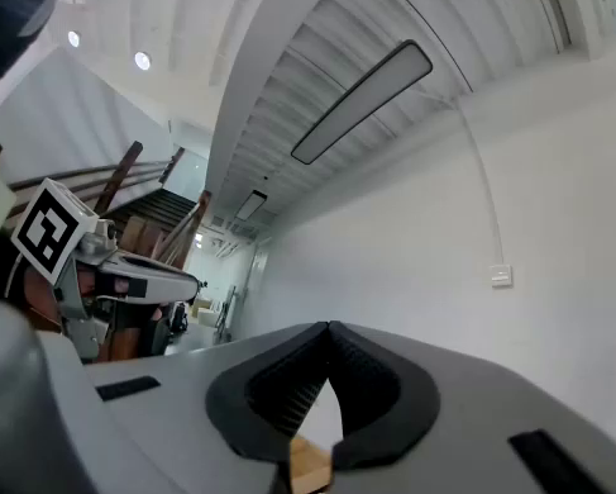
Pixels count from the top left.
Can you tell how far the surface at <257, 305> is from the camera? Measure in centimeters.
Around 292.3 centimeters.
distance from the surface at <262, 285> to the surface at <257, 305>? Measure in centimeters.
Best guess: 32.3 centimeters.
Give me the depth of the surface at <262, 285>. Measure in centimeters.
Around 297.9 centimeters.
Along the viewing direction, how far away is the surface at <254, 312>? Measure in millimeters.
That's 2926 millimeters.
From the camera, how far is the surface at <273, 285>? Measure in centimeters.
259.3 centimeters.
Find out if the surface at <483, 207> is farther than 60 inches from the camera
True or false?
false
